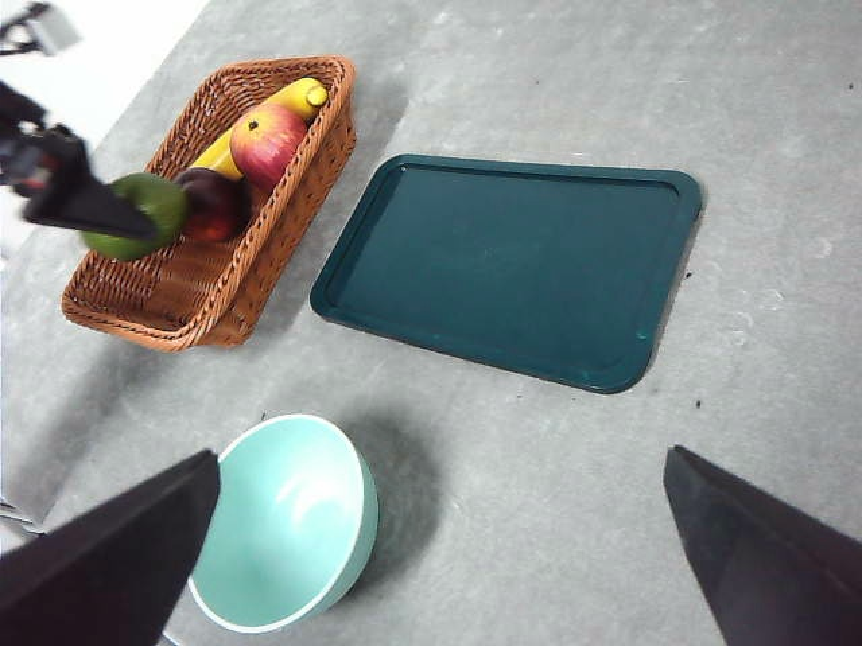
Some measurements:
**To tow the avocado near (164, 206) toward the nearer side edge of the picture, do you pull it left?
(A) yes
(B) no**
A

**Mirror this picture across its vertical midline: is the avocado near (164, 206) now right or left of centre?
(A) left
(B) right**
B

